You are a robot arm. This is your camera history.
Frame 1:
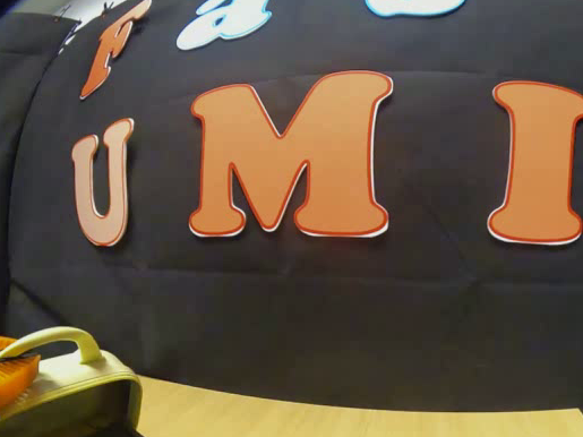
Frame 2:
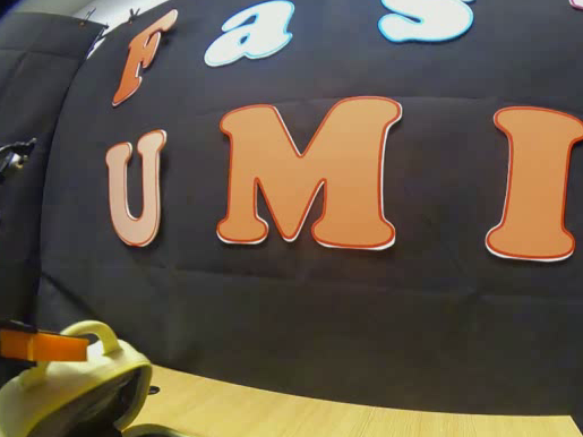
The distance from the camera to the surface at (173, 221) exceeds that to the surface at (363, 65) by 18.4 cm.
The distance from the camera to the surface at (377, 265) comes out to 58.7 cm.
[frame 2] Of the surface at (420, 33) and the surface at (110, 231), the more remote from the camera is the surface at (110, 231).
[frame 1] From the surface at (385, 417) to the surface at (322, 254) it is 34.4 cm.
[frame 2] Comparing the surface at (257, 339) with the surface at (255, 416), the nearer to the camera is the surface at (255, 416).
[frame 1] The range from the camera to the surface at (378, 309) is 53.5 cm.
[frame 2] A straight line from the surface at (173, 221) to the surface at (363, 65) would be 51.3 cm long.
